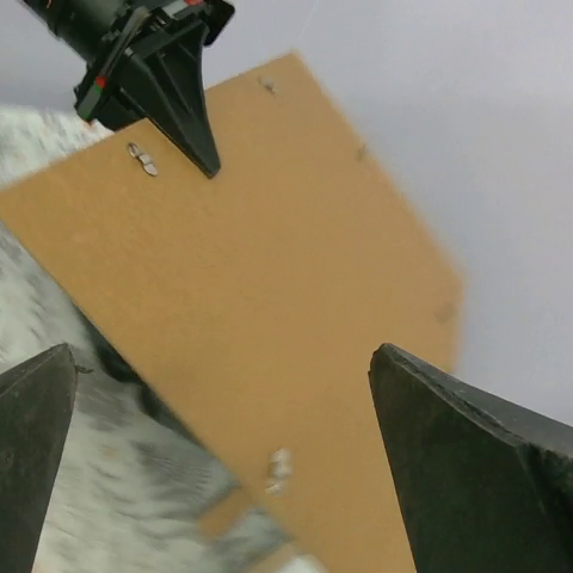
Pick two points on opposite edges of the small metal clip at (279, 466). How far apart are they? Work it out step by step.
Physical size ≈ 2.3 cm
Edges: (277, 495), (282, 447)
Size in pixels = √((282 − 277)² + (495 − 447)²) = 48 px
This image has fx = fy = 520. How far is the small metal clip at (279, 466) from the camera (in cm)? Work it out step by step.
Depth = focal length × physical size / size in pixels = 520 × 2.3 / 48 = 24.9 cm
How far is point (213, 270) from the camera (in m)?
0.283
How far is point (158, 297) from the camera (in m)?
0.249
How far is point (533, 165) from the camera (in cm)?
60.4
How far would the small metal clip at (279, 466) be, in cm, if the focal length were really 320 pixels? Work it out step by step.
Depth = focal length × physical size / size in pixels = 320 × 2.3 / 48 = 15.3 cm
